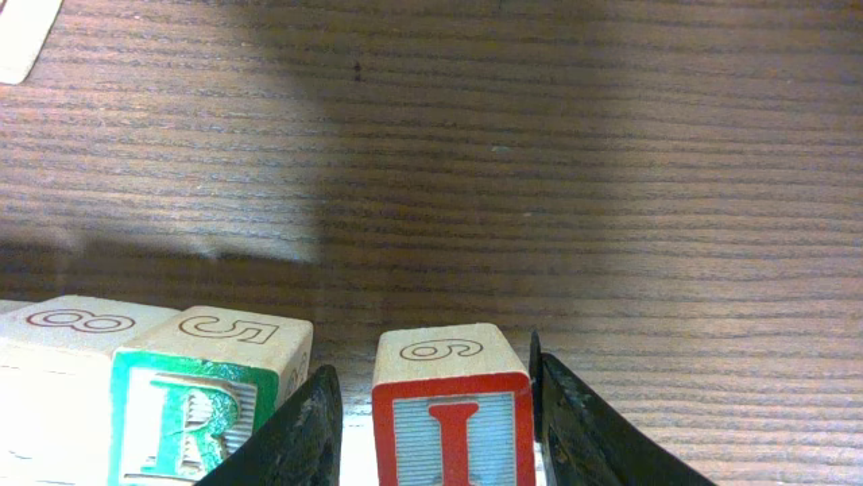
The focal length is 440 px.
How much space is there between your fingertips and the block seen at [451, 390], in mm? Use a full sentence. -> The separation between the fingertips and the block seen at [451, 390] measures 17 mm.
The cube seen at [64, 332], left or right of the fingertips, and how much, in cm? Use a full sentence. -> The left-right offset of the cube seen at [64, 332] with respect to the end effector is 6.9 cm left.
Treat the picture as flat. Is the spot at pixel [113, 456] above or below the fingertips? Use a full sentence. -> The spot at pixel [113, 456] appears below the fingertips in the picture.
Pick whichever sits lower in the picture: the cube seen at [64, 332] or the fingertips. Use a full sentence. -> The fingertips are lower in the picture.
